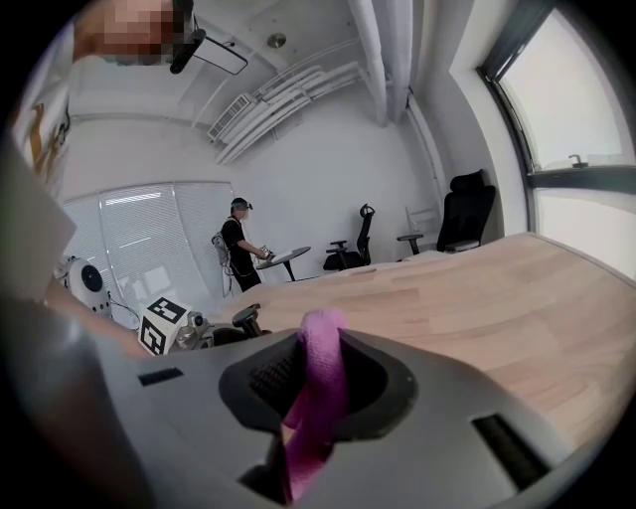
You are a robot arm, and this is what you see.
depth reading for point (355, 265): 1.83 m
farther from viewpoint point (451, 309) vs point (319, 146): point (319, 146)
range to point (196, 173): 1.83 m
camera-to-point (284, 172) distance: 2.25 m
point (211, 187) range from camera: 2.08 m
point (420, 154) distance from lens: 1.47 m
